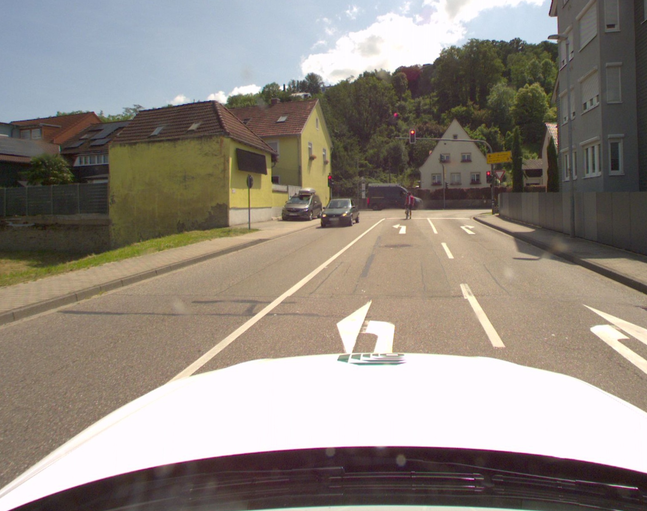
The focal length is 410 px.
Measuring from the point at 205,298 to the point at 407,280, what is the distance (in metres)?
3.46

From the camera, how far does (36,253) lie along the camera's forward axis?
27.3 meters

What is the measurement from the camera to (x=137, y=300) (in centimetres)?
683

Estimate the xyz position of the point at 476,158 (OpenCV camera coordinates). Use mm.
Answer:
(20309, -12629, 51322)

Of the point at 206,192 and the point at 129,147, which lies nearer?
the point at 206,192

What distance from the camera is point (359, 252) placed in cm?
1121

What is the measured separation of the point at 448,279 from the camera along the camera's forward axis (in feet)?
24.5

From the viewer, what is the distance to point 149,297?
7.02m

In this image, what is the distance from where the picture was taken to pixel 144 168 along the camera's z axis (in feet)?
75.9

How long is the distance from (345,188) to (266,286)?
48.2 metres

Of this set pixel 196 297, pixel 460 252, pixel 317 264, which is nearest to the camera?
pixel 196 297

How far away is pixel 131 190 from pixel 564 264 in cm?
2225

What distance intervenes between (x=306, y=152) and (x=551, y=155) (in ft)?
58.1

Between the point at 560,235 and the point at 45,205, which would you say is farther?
the point at 45,205

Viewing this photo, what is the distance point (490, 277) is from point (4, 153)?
3994 centimetres

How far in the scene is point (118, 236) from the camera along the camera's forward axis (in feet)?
80.6

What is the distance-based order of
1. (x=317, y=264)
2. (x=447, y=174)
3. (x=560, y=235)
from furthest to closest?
(x=447, y=174), (x=560, y=235), (x=317, y=264)

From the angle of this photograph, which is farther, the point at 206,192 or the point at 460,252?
the point at 206,192

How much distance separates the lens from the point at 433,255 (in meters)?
10.4

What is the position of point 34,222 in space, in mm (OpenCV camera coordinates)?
(-18357, -2279, 28291)

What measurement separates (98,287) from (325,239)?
859cm

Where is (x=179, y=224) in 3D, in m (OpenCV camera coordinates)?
(-7.42, -1.72, 22.32)

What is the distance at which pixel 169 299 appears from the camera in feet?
22.3
